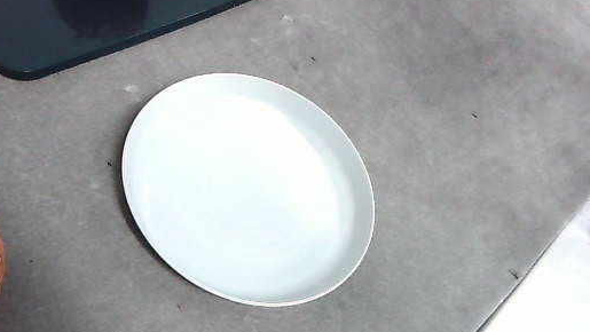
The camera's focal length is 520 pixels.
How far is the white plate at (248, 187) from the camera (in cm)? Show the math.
True span ≈ 18.7 cm
Edge pixels: (155, 96), (342, 283)
Span in pixels = √((342 − 155)² + (283 − 96)²) = 264 px
Depth = focal length × true span ÷ span in pixels = 520 × 18.7 ÷ 264 = 36.8 cm
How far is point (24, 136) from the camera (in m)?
0.35
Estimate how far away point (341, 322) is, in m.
0.36
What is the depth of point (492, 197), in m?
0.46
